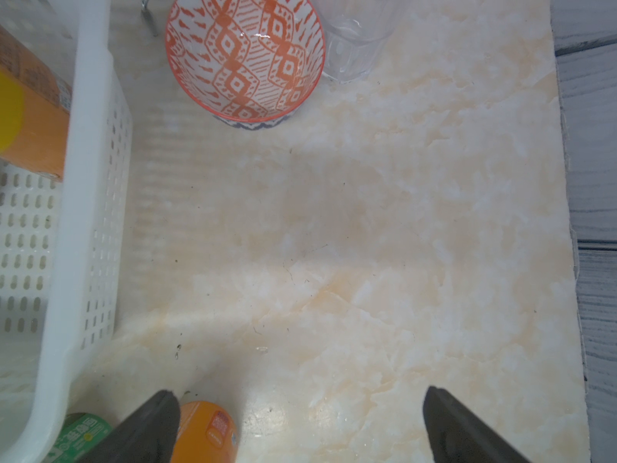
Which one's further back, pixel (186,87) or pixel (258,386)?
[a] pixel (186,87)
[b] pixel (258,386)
b
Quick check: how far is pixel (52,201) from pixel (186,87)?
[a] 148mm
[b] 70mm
a
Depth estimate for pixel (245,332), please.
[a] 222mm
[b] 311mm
a
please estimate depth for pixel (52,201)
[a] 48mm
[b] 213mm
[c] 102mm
b
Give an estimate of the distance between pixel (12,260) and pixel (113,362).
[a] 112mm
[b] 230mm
a
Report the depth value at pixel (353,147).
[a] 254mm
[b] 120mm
a
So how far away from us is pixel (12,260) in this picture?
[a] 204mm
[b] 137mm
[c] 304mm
a
